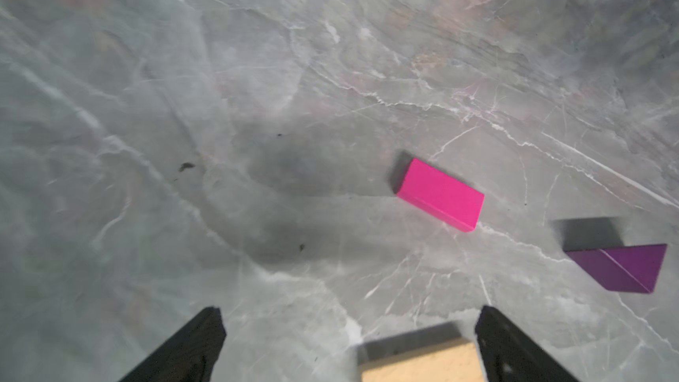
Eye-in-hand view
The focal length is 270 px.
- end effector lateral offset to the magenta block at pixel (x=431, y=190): right by 57 mm
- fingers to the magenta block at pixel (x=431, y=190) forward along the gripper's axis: 109 mm
